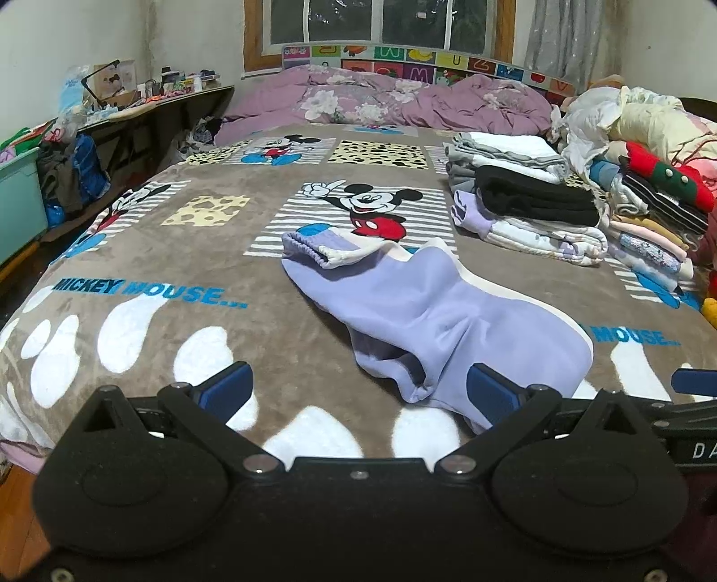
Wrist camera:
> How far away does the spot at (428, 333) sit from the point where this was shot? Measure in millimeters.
Close to 260 mm.
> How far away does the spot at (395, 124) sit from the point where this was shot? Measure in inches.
I'd estimate 53.2 in.
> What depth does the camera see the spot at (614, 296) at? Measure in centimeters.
Estimated at 39.1 cm.
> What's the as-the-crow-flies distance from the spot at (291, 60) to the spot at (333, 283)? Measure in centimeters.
Roughly 170.3 cm in a straight line.
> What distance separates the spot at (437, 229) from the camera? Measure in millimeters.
Close to 515 mm.
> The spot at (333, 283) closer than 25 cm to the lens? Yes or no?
No.
